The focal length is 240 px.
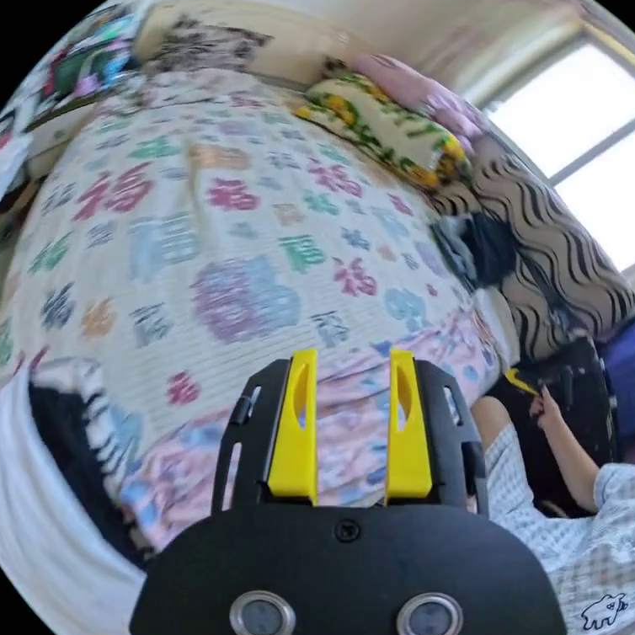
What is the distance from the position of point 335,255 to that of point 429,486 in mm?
541

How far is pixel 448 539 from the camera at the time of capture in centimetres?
3.3

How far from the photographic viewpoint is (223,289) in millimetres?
408

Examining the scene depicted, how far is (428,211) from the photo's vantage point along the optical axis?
0.98 metres

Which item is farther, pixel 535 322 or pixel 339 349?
pixel 535 322

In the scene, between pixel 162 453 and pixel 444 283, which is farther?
pixel 444 283

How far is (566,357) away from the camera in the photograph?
0.64 meters

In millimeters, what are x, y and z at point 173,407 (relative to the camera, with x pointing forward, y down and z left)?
(292, 120, 211)

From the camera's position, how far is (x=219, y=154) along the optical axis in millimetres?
585

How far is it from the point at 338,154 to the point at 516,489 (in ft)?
4.16

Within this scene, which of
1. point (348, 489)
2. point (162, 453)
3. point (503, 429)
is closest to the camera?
point (162, 453)

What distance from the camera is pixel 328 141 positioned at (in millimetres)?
899

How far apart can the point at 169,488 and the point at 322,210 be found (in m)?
0.68

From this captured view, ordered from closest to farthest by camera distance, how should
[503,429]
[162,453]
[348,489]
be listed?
[162,453], [348,489], [503,429]

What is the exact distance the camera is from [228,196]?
1.697ft

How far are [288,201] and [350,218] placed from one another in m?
0.19

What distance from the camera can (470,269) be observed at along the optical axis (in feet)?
2.58

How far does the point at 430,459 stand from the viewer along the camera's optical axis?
0.192 ft

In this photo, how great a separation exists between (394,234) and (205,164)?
1.973 ft

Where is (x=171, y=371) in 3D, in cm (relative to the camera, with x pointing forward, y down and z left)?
(31.3, 7.3, 22.0)

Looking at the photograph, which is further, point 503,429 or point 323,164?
point 323,164

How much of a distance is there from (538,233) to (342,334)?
104.9cm

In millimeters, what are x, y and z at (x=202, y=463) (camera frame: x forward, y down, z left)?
(271, 195, 169)
